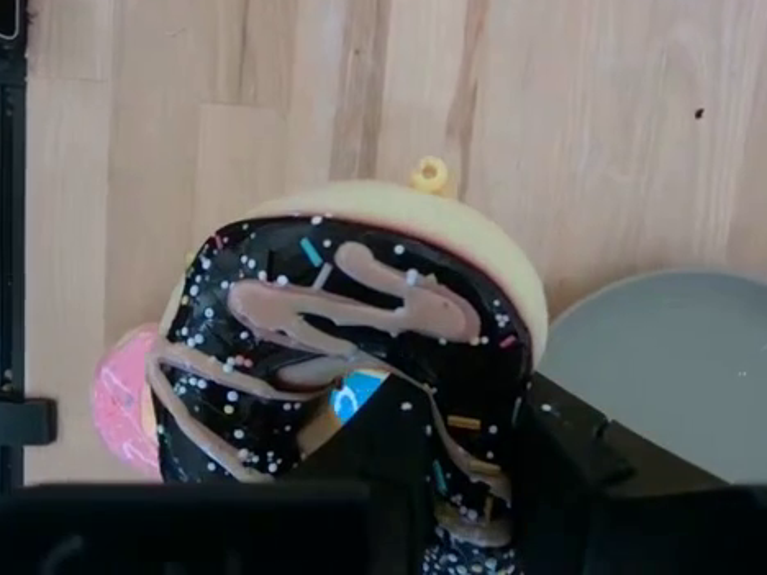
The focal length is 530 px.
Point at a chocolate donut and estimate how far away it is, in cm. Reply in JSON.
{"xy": [328, 294], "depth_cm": 7.8}
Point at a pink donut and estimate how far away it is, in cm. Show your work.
Position in the image: (120, 389)
Edges: (124, 338), (126, 463)
Size in the image = sqrt((126 - 124)^2 + (463 - 338)^2) = 125 px
True size: about 6.3 cm
Distance from the camera = focal length * true size / size in the image = 530 * 6.3 / 125 = 26.7 cm
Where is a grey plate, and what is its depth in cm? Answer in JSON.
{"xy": [692, 351], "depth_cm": 26.7}
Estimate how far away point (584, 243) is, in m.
0.26
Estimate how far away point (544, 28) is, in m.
0.25
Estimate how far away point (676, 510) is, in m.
0.04
